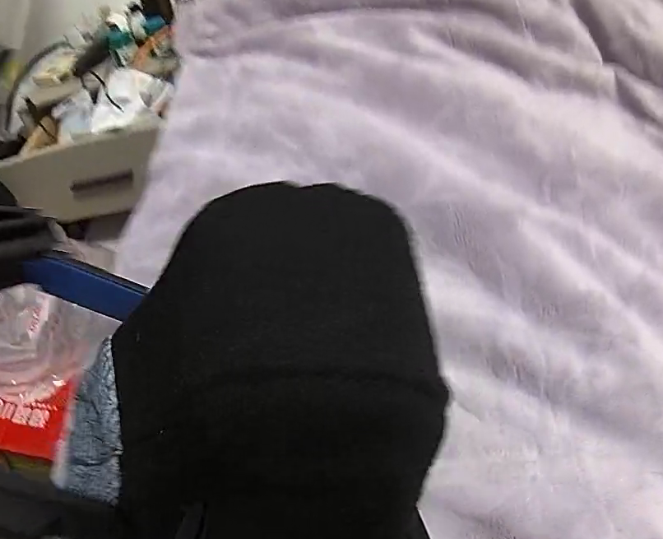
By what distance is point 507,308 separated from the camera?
214 millimetres

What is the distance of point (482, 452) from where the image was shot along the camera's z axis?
0.172m

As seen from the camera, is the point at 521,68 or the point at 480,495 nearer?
the point at 480,495

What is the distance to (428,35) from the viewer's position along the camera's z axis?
33.6 cm

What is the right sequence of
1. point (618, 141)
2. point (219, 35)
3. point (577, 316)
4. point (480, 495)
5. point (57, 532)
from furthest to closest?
point (219, 35)
point (618, 141)
point (577, 316)
point (480, 495)
point (57, 532)

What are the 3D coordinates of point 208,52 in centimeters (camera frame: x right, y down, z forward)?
(-8.7, -16.7, 35.1)

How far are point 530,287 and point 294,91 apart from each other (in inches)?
7.41

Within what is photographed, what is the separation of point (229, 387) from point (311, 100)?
25.5 cm

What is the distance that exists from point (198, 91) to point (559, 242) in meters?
0.241

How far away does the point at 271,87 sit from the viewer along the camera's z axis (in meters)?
0.316

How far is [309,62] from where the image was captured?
1.083 feet

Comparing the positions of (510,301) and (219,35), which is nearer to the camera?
(510,301)

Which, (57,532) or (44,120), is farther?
(44,120)

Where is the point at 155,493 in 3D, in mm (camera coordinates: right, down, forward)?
(-40, 49, 102)

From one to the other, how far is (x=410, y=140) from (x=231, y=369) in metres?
0.225

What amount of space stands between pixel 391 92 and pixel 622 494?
0.256 meters

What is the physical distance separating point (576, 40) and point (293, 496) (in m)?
0.384

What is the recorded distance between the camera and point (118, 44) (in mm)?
788

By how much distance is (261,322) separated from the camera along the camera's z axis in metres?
0.094

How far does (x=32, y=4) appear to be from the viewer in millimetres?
869

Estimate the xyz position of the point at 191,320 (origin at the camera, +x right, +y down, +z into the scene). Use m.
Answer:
(-0.028, 0.010, 0.100)

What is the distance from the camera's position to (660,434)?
6.83 inches

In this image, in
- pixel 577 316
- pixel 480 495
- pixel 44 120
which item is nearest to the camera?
pixel 480 495
